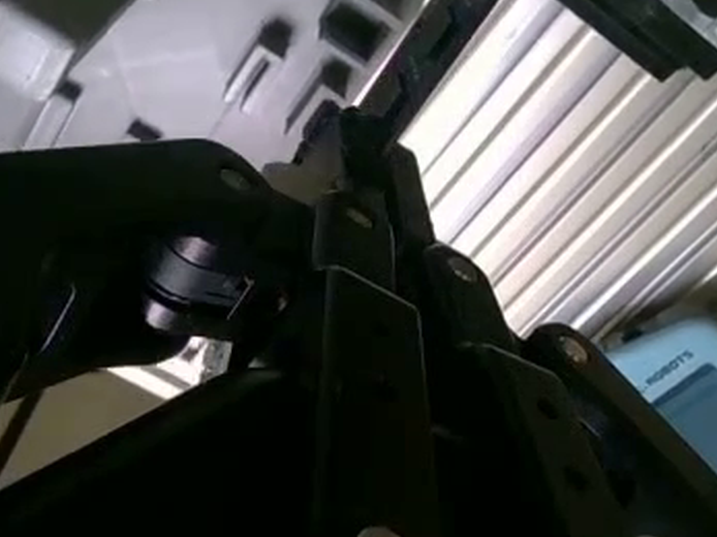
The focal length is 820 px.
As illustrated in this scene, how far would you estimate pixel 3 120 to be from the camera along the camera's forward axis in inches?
16.54

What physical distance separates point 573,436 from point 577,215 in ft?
1.272

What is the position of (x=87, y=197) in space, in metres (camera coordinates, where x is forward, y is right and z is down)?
(0.091, -0.031, -0.008)

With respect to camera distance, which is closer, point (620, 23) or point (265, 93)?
point (620, 23)

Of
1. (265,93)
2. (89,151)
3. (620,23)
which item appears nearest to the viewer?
(89,151)

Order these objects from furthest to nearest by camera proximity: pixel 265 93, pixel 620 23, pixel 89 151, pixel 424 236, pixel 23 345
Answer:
pixel 265 93 → pixel 620 23 → pixel 424 236 → pixel 89 151 → pixel 23 345

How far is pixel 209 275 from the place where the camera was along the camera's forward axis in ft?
0.340

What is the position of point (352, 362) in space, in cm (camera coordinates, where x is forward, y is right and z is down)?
(8.5, -0.1, 0.9)

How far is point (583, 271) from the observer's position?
483 mm

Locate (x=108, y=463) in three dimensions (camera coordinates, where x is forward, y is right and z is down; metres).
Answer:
(0.071, -0.021, 0.017)

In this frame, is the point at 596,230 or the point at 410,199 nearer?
the point at 410,199

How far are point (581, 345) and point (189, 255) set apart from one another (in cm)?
5.6

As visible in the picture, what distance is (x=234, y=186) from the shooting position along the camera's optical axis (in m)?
0.107

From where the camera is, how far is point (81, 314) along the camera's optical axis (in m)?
0.095

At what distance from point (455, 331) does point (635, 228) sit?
386 mm

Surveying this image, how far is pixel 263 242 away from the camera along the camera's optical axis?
107 mm

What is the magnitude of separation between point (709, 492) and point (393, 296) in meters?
0.043

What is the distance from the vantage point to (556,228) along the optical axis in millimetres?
466

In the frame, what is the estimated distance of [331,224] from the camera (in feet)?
0.372

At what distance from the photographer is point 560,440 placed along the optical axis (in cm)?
8.8

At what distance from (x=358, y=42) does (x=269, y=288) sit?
0.942 ft

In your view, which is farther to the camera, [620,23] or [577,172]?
[577,172]

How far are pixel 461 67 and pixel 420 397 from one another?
1.150ft
